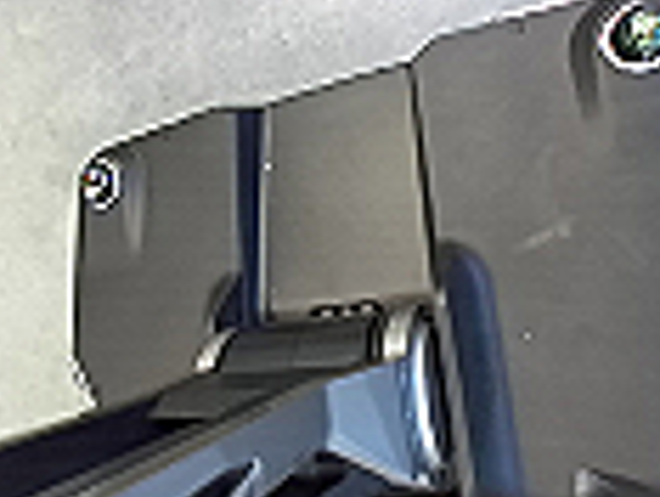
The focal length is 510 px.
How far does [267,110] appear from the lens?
0.573 m

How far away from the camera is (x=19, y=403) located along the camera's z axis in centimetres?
102.8

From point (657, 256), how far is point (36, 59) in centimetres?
110.0

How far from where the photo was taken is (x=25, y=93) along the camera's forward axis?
1022mm

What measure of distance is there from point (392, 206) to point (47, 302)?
810 millimetres

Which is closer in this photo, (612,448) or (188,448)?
(188,448)

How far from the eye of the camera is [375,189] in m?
0.493

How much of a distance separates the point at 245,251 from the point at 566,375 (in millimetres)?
308

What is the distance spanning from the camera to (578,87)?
1.285ft

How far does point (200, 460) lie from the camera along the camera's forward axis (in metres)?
0.183

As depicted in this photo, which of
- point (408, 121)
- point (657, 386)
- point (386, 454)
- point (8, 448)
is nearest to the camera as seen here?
point (8, 448)

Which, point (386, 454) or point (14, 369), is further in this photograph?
point (14, 369)

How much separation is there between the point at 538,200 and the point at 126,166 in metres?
0.435

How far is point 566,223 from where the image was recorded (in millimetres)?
380

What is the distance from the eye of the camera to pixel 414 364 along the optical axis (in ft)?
1.063

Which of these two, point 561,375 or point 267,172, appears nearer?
point 561,375

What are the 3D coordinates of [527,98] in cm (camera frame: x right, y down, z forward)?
(16.0, -12.2, 40.7)

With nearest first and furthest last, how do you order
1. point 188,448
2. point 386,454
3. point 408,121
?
point 188,448 < point 386,454 < point 408,121

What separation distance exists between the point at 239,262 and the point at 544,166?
0.951 feet

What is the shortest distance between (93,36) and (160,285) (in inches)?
25.54

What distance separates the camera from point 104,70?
3.091 ft

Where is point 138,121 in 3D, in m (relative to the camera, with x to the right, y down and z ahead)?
(-0.342, -0.228, 0.925)

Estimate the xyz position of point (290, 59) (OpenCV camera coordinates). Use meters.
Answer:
(-0.061, -0.295, 0.795)
